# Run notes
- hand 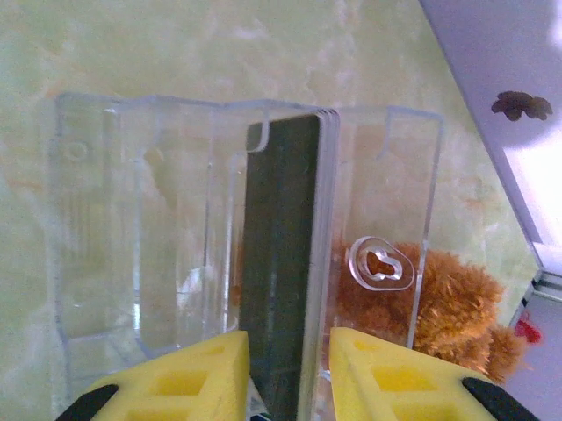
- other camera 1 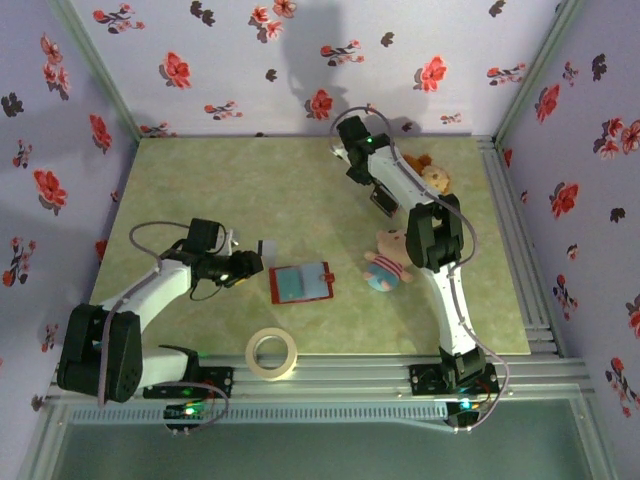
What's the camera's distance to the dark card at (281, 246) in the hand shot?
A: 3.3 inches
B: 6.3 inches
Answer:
A
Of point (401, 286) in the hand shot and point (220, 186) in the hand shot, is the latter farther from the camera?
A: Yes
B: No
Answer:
A
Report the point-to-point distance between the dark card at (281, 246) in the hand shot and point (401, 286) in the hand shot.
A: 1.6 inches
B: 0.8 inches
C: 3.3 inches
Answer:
C
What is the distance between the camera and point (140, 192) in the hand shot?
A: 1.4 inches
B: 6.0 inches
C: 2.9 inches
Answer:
B
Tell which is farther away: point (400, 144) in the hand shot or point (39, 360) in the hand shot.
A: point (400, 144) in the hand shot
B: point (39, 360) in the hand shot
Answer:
A
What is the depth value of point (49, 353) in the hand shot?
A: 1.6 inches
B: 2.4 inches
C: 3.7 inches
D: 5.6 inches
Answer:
D
